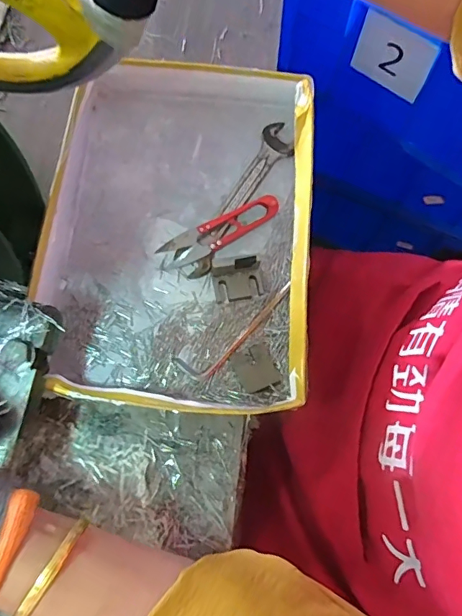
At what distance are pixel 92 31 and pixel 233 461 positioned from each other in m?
0.315

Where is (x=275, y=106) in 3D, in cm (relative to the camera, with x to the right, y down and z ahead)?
(4.3, -19.6, 46.1)

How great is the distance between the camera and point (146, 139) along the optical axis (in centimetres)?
45.2

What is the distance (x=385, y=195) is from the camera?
92.6 cm

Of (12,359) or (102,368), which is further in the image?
(102,368)

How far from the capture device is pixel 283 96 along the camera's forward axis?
0.451m

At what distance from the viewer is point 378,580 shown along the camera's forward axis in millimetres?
353

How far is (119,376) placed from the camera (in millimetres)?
388

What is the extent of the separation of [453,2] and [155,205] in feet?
0.891

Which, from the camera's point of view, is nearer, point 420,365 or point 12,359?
point 12,359

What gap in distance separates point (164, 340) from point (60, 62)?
216mm

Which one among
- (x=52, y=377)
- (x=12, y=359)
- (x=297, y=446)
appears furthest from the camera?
(x=297, y=446)

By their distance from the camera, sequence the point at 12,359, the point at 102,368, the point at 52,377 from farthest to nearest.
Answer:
the point at 102,368 → the point at 52,377 → the point at 12,359

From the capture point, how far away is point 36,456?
1.188 feet

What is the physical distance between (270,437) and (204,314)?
141 mm

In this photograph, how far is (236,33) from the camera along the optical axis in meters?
0.503

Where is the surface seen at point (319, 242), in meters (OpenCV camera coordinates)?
(0.232, -0.172, 1.236)

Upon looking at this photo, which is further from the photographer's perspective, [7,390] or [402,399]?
[402,399]

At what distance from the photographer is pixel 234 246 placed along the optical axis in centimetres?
42.9

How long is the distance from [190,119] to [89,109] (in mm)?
96

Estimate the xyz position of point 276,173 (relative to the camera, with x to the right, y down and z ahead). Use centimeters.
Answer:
(4.3, -12.7, 44.8)

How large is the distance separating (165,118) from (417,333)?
30.5cm

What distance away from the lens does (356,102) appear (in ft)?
2.281
